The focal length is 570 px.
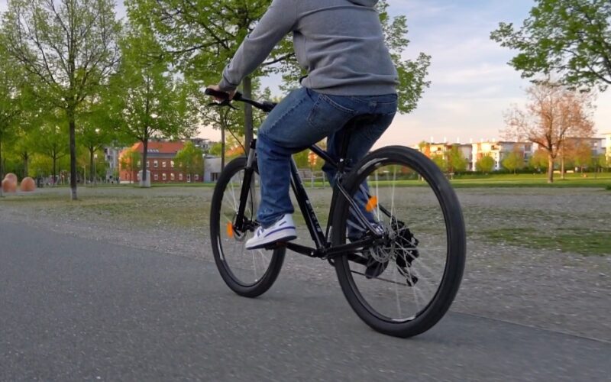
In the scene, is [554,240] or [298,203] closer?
[298,203]

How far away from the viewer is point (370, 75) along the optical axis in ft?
9.23

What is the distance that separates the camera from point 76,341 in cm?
272

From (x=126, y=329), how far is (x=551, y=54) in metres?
19.9

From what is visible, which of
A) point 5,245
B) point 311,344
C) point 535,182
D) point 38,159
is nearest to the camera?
point 311,344

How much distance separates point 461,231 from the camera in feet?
8.00

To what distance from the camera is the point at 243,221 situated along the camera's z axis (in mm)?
3973

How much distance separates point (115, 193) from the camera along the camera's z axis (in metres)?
30.0

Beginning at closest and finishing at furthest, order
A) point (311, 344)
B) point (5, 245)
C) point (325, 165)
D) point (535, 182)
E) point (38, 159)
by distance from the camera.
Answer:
1. point (311, 344)
2. point (325, 165)
3. point (5, 245)
4. point (535, 182)
5. point (38, 159)

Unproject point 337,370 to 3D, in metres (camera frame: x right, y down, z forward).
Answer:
(0.13, 0.71, 2.24)

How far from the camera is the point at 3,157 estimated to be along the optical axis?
4441cm

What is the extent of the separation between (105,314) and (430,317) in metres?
1.88

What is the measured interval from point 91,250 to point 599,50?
18.1 metres

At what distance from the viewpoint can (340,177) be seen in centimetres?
306

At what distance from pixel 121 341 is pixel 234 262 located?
138cm

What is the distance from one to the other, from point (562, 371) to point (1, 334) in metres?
2.64

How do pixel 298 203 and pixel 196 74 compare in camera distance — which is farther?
pixel 196 74

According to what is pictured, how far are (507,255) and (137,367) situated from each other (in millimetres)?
4447

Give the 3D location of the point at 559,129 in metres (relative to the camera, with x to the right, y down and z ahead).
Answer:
(22.52, -5.45, 50.41)

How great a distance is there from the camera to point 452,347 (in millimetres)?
2527

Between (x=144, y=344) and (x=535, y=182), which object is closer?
(x=144, y=344)

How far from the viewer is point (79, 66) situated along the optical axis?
20797mm

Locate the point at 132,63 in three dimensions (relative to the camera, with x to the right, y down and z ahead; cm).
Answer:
(-429, -317, 1410)
